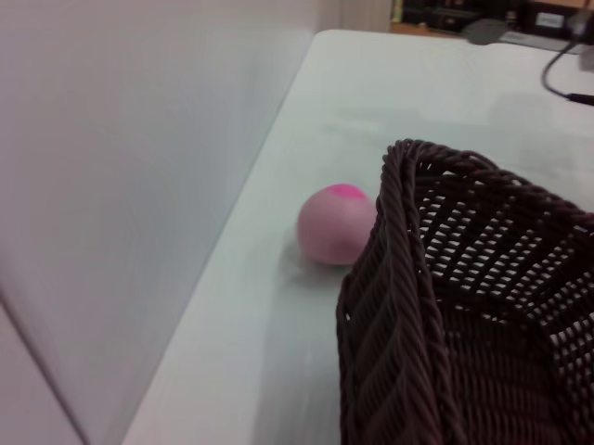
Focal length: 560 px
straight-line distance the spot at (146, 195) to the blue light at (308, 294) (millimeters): blue light not found
the table at (408, 103) camera distance (millimeters): 620
sensor-to-spot at (367, 168) distance (millimeters): 540
the peach at (336, 223) distance from lens (millimeters): 407
